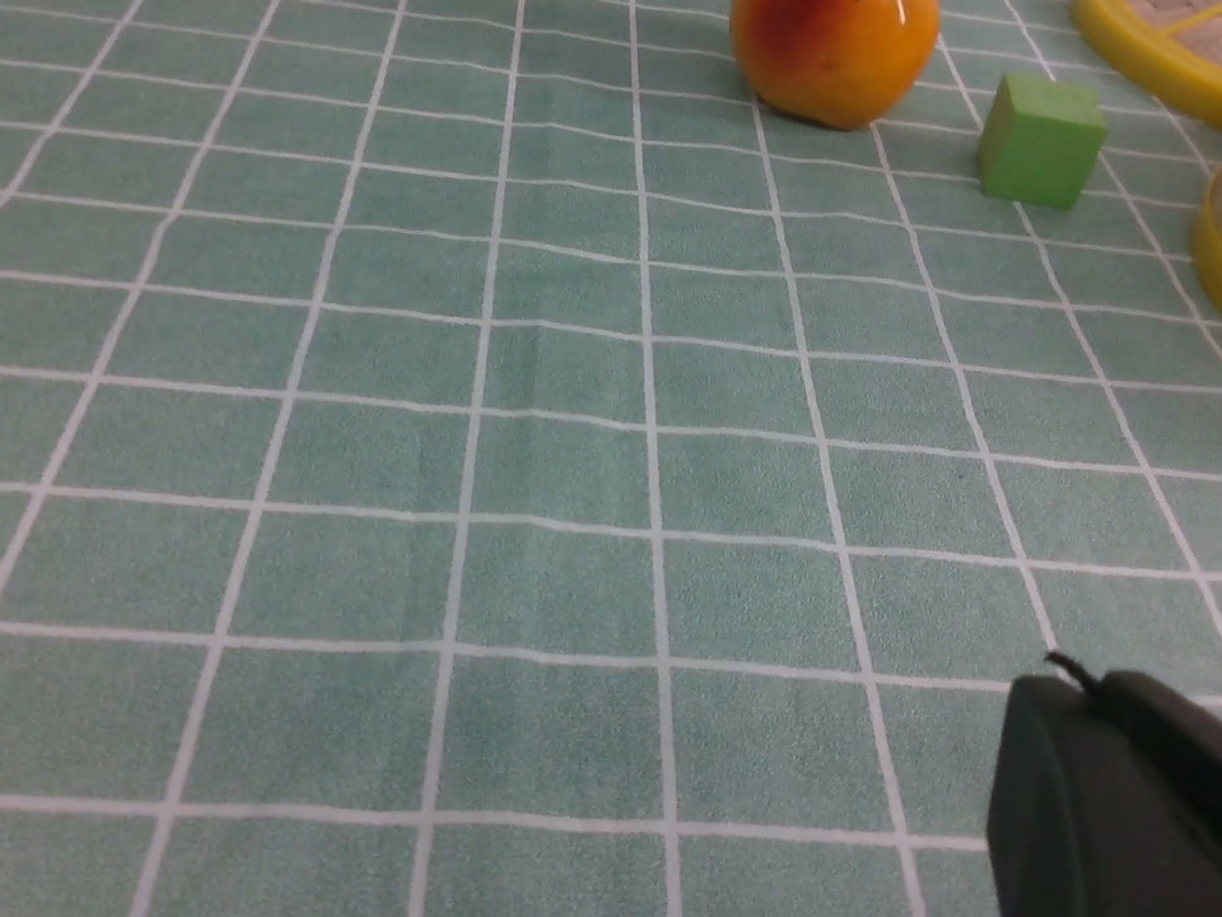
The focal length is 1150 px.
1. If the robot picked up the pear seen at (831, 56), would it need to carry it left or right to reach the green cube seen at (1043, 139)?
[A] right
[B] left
A
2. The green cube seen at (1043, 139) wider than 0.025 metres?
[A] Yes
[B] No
A
